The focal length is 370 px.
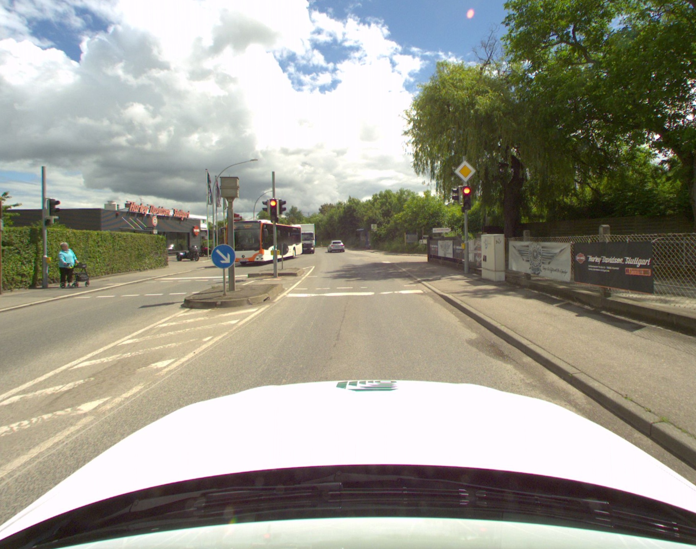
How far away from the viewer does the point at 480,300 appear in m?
7.95

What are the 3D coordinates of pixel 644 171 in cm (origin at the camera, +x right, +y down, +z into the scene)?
(1711, -586, 2026)

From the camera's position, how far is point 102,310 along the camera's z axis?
9.06m

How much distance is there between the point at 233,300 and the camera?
889 centimetres

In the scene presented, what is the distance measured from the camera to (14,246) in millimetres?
12400

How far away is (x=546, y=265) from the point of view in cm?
838

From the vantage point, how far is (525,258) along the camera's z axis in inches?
371

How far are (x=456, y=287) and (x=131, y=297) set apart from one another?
945cm

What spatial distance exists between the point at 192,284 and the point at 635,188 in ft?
65.6

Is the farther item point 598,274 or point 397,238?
point 397,238

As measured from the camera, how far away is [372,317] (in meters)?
7.30

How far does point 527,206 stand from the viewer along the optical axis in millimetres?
24144

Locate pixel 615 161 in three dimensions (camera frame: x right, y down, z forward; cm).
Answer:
(1620, -674, 2128)

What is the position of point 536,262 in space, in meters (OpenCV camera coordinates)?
(4.60, -0.30, 8.89)

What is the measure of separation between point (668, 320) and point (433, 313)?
11.9 ft

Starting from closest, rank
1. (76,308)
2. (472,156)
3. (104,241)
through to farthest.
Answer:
(76,308), (472,156), (104,241)

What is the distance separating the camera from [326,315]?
7.48m

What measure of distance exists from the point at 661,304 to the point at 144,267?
21.9m

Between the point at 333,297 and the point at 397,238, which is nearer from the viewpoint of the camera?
the point at 333,297

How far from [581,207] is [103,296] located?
24.1 metres

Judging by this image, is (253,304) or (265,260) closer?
(253,304)

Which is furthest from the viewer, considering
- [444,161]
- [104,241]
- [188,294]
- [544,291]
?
[444,161]

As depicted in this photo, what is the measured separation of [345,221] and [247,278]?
52.0 m
